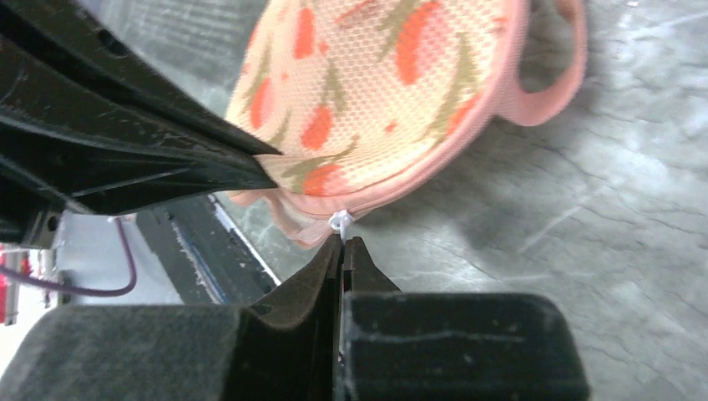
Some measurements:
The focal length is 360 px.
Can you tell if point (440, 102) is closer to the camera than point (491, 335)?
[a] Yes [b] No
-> b
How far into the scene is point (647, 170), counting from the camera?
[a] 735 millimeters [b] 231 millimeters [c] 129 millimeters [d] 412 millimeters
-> c
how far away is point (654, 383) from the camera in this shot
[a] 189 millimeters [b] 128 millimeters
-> b
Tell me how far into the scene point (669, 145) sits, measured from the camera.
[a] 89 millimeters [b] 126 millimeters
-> b
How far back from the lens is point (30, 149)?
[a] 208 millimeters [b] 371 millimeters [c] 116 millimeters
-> c
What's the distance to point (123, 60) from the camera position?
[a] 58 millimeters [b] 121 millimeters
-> b
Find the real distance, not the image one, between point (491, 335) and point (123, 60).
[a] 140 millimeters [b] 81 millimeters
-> a
